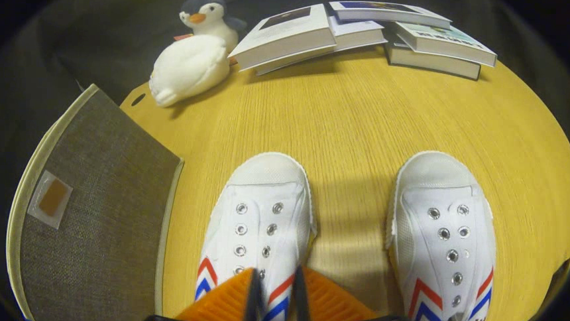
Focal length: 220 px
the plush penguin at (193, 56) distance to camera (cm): 32.4
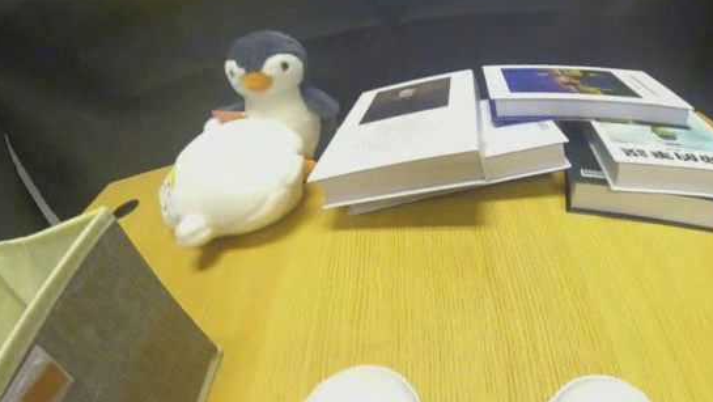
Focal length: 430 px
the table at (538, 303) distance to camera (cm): 30.8
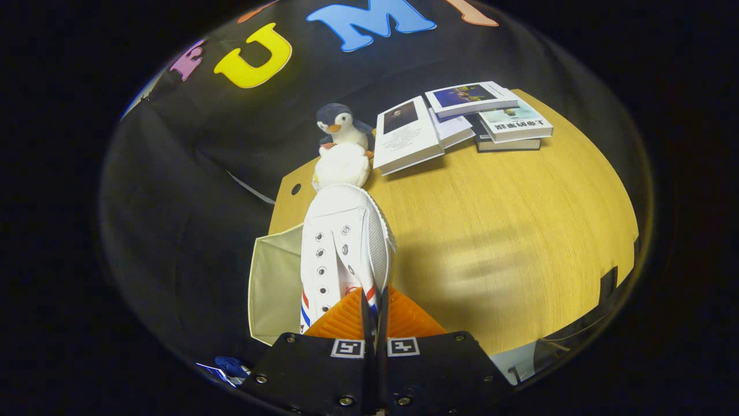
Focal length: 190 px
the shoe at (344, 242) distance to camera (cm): 14.7
